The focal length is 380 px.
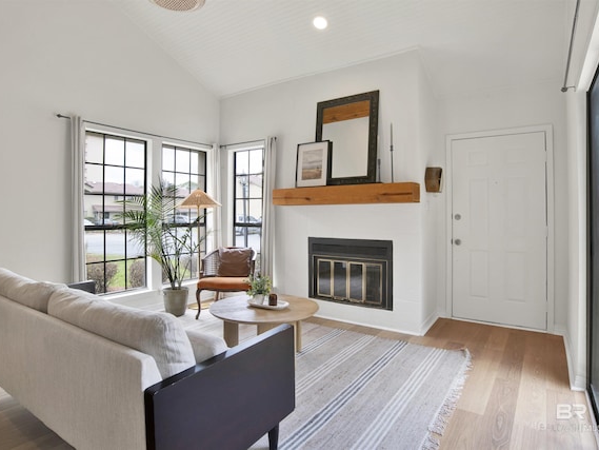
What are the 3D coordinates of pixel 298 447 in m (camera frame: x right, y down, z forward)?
(-0.01, 1.15, 1.96)

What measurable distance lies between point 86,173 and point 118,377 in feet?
11.4

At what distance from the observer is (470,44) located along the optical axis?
365cm

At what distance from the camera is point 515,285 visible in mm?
4046

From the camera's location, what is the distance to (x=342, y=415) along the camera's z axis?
227cm

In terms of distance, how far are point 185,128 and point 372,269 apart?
3.03 meters

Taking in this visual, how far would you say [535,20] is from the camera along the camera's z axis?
328 cm

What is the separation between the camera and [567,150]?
3481mm

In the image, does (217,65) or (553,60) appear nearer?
(553,60)

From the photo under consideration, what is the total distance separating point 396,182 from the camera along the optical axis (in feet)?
12.4

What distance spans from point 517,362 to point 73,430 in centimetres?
315

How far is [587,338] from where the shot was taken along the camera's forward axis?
98.6 inches

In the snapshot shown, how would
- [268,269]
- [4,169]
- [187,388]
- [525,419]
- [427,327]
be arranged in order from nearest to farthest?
[187,388], [525,419], [4,169], [427,327], [268,269]

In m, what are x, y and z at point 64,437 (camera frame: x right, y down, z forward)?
(-1.02, 0.93, 1.62)

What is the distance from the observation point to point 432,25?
3.53 metres

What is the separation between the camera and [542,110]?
391 centimetres

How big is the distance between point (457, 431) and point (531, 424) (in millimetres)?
464

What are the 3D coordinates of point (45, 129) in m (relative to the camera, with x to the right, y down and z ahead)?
(-2.49, -0.94, 3.63)

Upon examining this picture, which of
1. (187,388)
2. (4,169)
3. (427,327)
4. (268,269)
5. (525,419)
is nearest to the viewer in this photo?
(187,388)

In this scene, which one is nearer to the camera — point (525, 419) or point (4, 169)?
point (525, 419)

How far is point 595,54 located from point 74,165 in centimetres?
424

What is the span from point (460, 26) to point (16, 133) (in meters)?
4.21

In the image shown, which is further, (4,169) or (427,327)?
(427,327)
